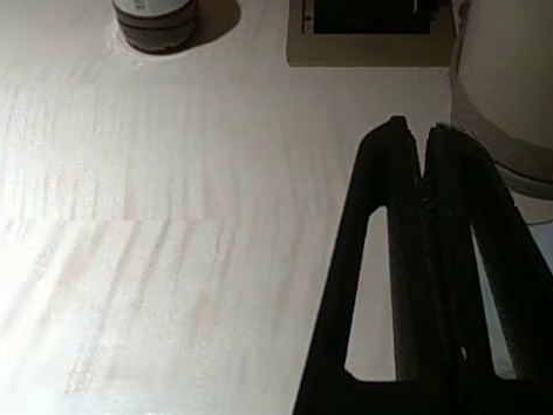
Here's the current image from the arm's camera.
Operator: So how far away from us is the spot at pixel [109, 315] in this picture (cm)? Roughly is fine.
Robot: 47 cm
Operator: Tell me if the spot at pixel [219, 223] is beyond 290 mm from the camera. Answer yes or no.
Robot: yes
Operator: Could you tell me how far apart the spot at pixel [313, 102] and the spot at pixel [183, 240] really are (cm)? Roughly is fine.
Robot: 15 cm
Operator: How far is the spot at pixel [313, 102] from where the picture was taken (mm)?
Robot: 565 mm
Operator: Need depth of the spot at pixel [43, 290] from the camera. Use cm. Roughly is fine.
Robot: 48 cm
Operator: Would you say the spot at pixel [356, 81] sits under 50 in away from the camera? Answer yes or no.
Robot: yes
